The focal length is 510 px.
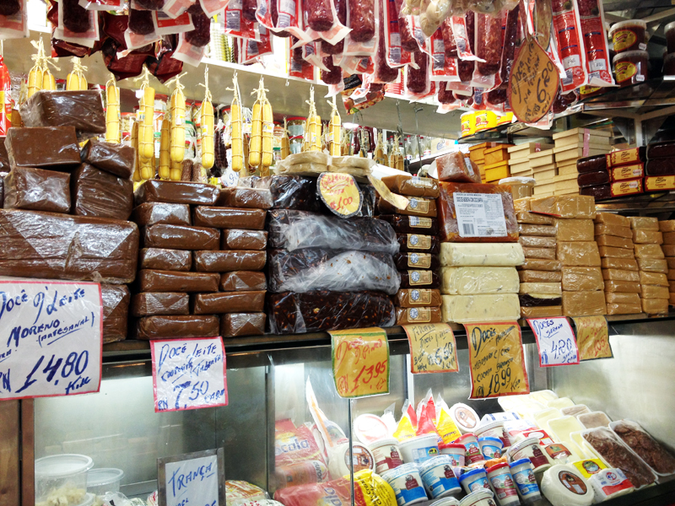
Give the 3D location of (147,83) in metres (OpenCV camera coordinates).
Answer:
(-0.99, -0.88, 2.65)

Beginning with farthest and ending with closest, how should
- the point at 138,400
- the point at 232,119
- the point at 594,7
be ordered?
the point at 232,119 > the point at 594,7 > the point at 138,400

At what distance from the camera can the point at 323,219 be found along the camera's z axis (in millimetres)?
1661

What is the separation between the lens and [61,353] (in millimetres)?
1195

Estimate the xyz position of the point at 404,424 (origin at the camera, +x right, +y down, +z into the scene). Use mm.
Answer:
(303, 776, 2307)

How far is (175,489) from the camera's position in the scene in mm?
1413

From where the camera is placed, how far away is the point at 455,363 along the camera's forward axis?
5.87ft

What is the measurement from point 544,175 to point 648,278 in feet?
4.15

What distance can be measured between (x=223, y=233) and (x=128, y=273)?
11.6 inches

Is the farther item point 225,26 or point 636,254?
point 636,254

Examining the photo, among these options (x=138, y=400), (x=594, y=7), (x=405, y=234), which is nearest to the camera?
(x=138, y=400)

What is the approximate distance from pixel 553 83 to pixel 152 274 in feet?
4.98

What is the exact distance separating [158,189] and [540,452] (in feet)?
6.32

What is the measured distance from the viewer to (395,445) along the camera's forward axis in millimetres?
2096

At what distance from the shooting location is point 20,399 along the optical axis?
1.18 meters

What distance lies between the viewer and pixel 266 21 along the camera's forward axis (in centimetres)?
177

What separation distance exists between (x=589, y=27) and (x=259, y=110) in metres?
1.64

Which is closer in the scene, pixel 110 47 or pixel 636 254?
pixel 110 47

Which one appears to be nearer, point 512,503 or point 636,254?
point 512,503

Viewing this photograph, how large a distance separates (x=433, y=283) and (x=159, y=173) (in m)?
1.68

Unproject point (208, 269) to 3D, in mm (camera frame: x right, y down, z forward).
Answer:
(-366, 47, 1451)

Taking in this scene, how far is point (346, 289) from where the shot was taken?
66.0 inches

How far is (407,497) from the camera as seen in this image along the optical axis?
6.11 feet
